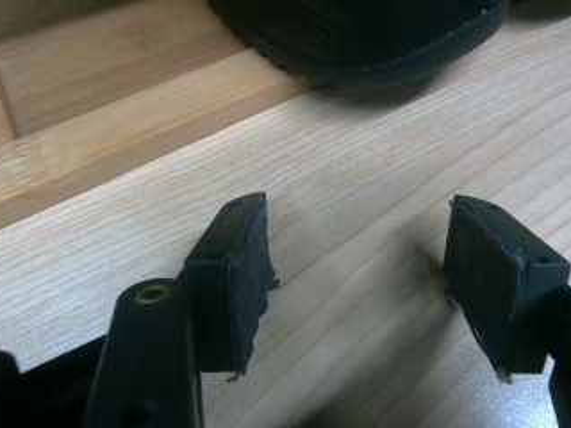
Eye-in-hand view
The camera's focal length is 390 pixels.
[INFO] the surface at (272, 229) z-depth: 116 mm
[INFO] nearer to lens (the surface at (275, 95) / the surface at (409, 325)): the surface at (409, 325)
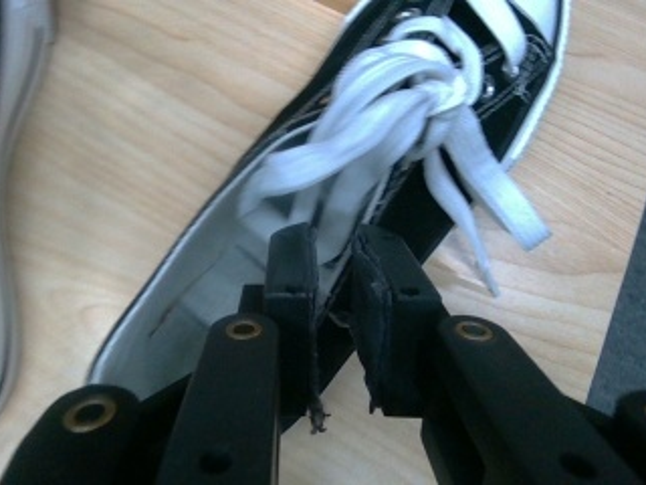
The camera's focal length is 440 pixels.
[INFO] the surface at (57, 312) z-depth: 167 mm
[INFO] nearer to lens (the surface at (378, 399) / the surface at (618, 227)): the surface at (378, 399)
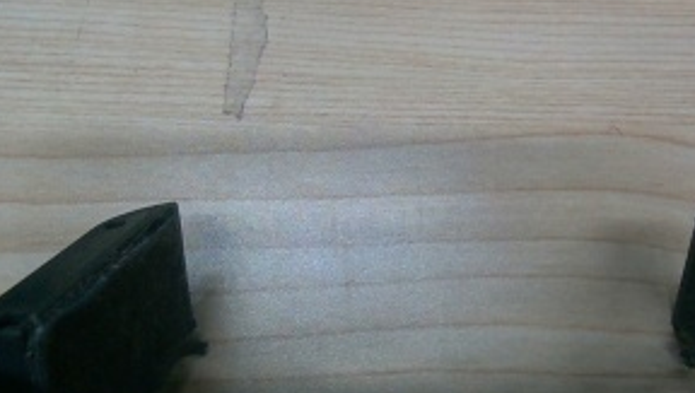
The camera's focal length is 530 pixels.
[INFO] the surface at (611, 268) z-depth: 99 mm
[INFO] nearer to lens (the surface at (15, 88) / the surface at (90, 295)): the surface at (90, 295)
